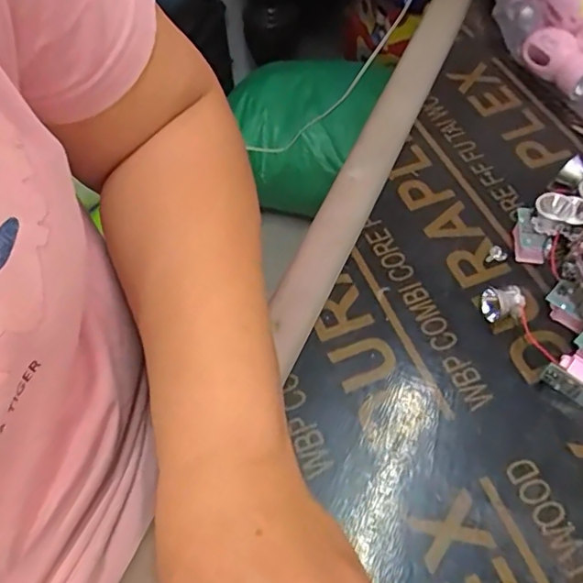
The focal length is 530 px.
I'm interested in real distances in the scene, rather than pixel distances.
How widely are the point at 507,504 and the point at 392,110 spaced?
293mm

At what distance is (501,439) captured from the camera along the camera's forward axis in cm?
29.1

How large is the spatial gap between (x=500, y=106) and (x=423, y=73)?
6.7 cm

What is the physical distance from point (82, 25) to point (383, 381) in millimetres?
235

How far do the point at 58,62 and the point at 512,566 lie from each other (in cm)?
31.3

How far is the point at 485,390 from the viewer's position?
30.7 cm

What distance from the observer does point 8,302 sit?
183 mm

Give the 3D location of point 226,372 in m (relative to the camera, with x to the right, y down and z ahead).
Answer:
(-0.030, 0.038, 0.249)

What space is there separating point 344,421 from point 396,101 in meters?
0.26

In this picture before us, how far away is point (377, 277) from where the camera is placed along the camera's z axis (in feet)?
1.15

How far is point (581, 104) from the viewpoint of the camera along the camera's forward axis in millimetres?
418

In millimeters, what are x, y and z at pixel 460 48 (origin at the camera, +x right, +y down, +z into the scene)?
(149, -214, 469)

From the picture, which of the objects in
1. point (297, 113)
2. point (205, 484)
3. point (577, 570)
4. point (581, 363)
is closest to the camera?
point (205, 484)

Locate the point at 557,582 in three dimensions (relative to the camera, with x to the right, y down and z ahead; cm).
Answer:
(12.8, 14.0, 25.6)

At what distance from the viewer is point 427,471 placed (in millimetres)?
284

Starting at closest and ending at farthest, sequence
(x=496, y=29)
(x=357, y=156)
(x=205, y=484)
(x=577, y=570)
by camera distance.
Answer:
(x=205, y=484) → (x=577, y=570) → (x=357, y=156) → (x=496, y=29)

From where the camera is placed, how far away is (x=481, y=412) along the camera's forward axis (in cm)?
30.1

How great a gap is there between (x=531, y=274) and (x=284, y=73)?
3.190 ft

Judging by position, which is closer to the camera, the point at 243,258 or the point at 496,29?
the point at 243,258

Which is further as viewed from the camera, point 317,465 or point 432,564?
point 317,465

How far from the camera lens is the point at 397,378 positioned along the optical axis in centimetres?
31.3

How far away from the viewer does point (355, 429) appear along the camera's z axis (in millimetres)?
297

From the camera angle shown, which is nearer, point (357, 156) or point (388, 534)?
point (388, 534)
